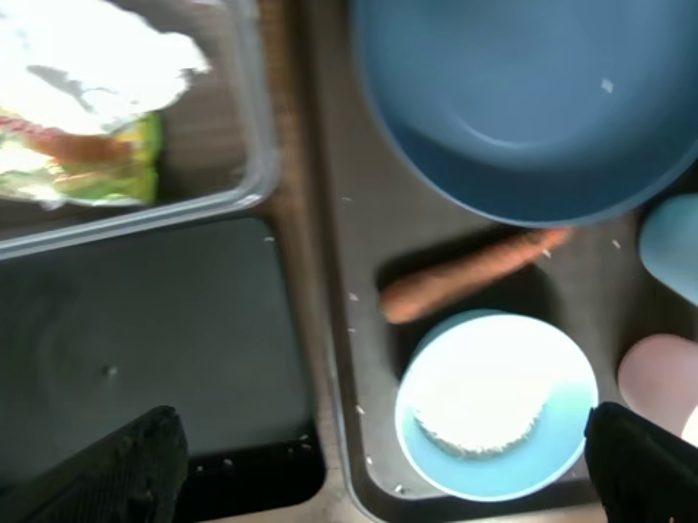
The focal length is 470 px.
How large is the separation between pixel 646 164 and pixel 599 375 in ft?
0.49

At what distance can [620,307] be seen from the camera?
0.30 metres

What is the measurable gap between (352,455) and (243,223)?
0.18 metres

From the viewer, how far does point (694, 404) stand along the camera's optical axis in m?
0.23

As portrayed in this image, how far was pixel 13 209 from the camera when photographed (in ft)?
0.97

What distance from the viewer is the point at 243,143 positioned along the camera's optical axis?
0.942 feet

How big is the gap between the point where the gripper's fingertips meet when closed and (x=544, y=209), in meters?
0.20

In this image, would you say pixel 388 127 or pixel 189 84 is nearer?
pixel 388 127

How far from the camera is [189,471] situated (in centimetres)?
33.3

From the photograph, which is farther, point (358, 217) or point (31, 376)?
point (31, 376)

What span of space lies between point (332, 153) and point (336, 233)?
49 millimetres

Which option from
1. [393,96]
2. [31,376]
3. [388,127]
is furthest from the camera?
[31,376]

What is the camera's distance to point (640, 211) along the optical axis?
29.1 centimetres

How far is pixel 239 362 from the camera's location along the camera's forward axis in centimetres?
31.6

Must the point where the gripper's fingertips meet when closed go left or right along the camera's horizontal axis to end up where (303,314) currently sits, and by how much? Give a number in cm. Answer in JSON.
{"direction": "left", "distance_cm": 3.5}

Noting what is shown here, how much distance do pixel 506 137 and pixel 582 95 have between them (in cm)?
5.2

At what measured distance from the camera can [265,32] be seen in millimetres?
275

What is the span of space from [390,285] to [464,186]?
7.4 centimetres

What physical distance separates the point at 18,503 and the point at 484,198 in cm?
23.5

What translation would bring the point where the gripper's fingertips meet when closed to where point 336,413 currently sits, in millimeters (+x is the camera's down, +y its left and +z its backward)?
(69, 14, -226)

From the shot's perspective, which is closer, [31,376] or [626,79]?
[626,79]

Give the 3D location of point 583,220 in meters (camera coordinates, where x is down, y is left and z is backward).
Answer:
(-0.022, -0.125, -0.243)

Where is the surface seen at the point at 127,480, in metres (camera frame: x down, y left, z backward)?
(0.037, 0.038, -0.082)

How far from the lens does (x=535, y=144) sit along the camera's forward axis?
282 mm

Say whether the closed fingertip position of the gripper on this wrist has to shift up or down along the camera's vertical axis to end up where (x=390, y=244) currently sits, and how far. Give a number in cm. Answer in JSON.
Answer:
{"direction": "up", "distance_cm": 4.4}

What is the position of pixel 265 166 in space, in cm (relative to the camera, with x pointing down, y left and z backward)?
(-5.7, 5.0, -28.9)

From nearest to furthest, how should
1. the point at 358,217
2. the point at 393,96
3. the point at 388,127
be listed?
the point at 388,127 < the point at 393,96 < the point at 358,217
